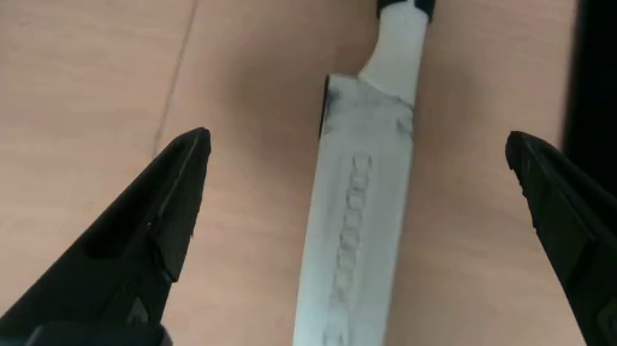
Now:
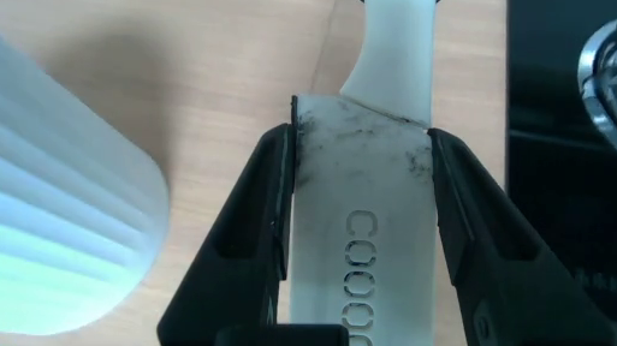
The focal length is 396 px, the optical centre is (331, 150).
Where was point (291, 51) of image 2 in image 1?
out of view
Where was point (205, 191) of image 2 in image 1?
[43, 26]
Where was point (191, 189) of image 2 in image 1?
[20, 22]
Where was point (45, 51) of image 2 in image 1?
out of view
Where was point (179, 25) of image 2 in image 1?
out of view
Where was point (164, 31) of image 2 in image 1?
out of view
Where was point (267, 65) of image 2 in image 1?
out of view
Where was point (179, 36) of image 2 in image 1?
out of view
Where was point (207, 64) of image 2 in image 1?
out of view
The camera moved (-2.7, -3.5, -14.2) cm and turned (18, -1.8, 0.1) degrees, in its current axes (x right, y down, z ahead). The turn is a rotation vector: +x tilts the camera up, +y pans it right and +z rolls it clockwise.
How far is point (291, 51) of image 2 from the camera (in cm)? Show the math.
Match in image 1: out of view, so can't triangulate
Depth: about 39.5 cm
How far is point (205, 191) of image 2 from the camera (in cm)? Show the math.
Match in image 1: (43, 26)
Lens distortion: small
Without the rotation = (43, 26) rotated by (-18, 1.8, -0.1) degrees = (74, 156)
Parallax in x = 74 - 205 = -131 px
Pixels from centre = 74 - 331 = -257 px
Depth = (focal length * move right - pixels from centre * move ahead) / parallax = (396 * (-2.7) - (-257) * (-14.2)) / (-131) = (-1069.2 - 3649.4) / (-131) = -4718.6 / (-131) = 36.0 cm
